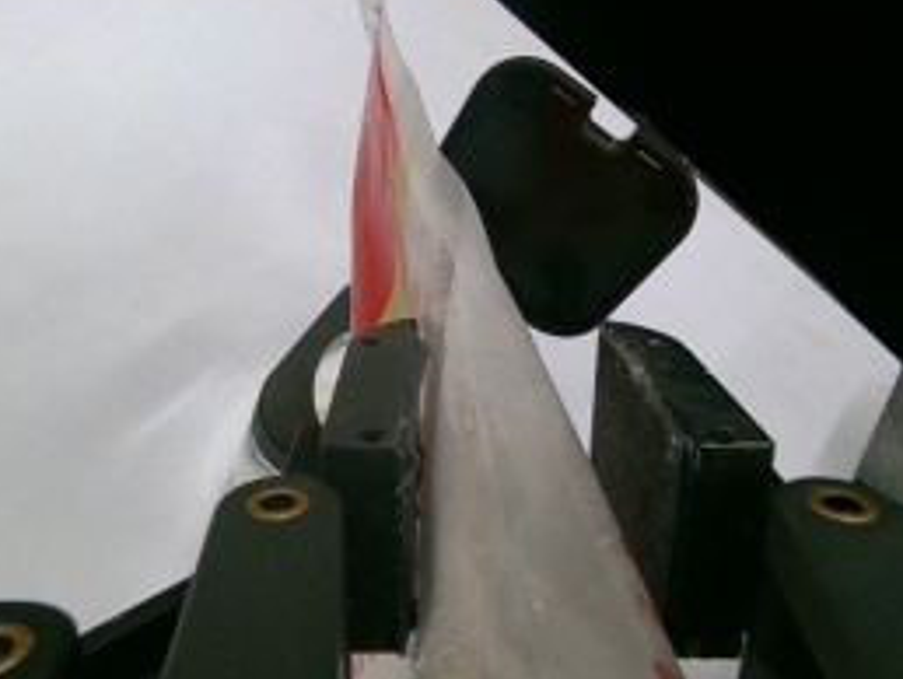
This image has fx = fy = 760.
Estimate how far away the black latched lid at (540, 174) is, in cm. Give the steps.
Physical size ≈ 7.2 cm
Opposite edges: (467, 102), (643, 277)
Apparent size = √((643 - 467)² + (277 - 102)²) = 248 px
Distance from the camera = focal length × physical size / apparent size = 760 × 7.2 / 248 = 22.1 cm
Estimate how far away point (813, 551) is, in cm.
6.8
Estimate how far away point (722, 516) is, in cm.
8.1
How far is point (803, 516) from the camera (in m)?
0.07
